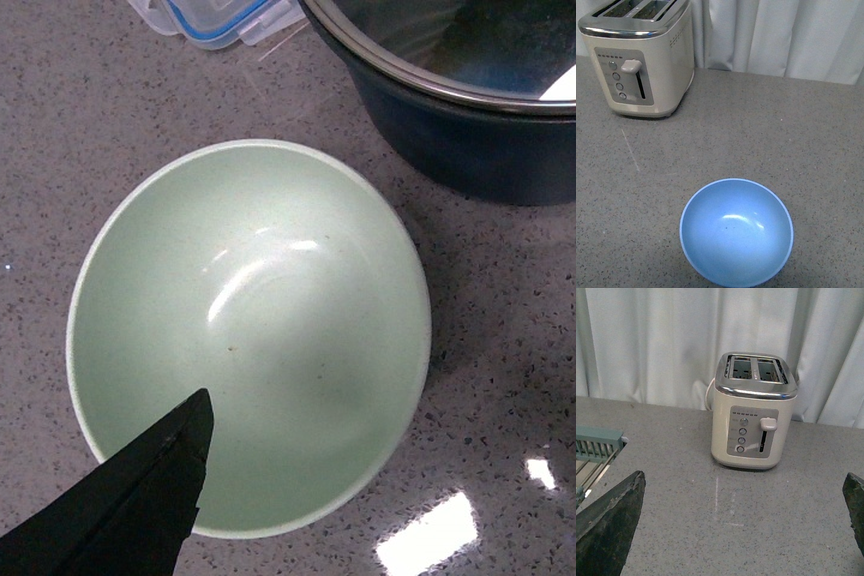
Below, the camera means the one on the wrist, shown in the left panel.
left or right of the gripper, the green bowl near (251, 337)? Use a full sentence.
In this image, the green bowl near (251, 337) sits on the gripper's left.
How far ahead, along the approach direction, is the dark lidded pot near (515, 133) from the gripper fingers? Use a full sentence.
The approach depth from the fingertips to the dark lidded pot near (515, 133) is about 56 millimeters.
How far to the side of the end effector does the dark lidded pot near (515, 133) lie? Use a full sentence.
The left/right displacement of the dark lidded pot near (515, 133) relative to the tool tip is 34 millimeters right.
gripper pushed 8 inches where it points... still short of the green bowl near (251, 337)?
no
